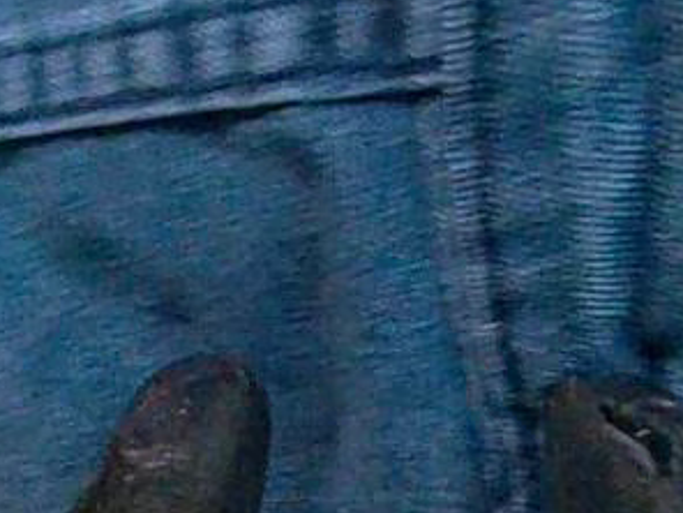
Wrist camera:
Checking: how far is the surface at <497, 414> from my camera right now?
10.3 centimetres.

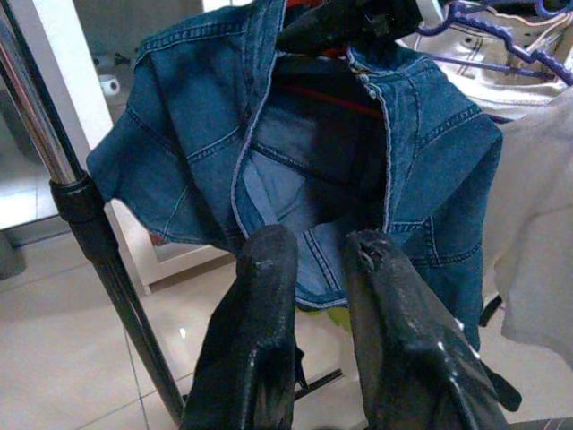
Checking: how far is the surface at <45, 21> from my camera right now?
61.7 centimetres.

